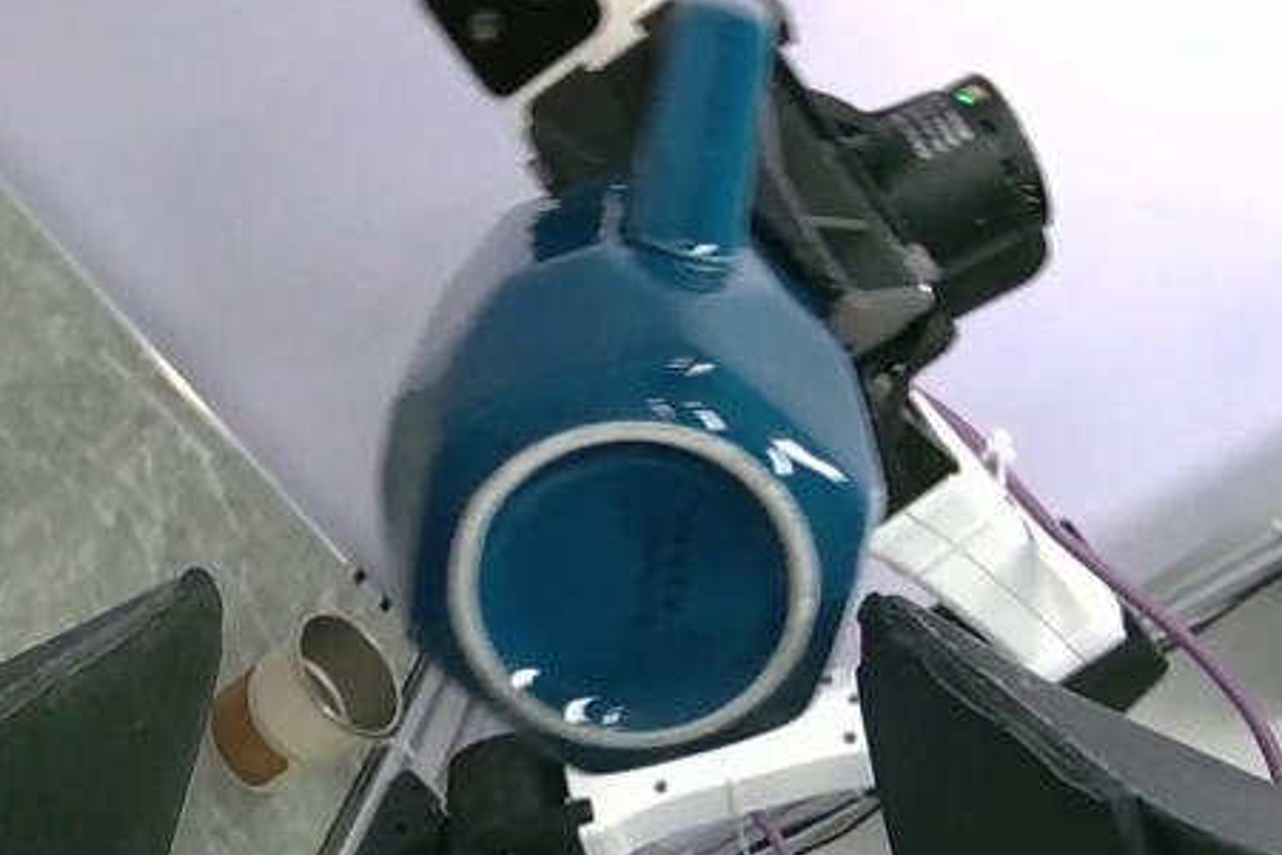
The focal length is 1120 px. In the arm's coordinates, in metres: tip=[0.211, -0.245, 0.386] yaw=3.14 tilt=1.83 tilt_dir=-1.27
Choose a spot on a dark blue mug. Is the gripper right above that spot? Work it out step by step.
Dark blue mug: pixel (631, 477)
Spot straight below the gripper: (535, 609)
Gap right in the picture ≈ -0.006 m (measured parallel to the ground, though from here the point appears right of the landing spot)
Gap up in the picture ≈ 0.001 m
Picture right, in the arm's axes = (cos(yaw), sin(yaw)) = (cos(3.14), sin(3.14)) = (-1.000, 0.002)
Picture up, in the arm's axes = (-sin(yaw), cos(yaw)) = (-0.002, -1.000)
Move = gap right · picture right + gap up · picture up = -0.006 · (-1.000, 0.002) + 0.001 · (-0.002, -1.000) = (0.006, -0.001) m
Goal = tip + move = (0.211, -0.245) + (0.006, -0.001) = (0.217, -0.246) m
Distance to move = √(0.006² + (-0.001)²) = 0.006 m
Lined up (within 0.02 m)? 0.006 < 0.02, so yes
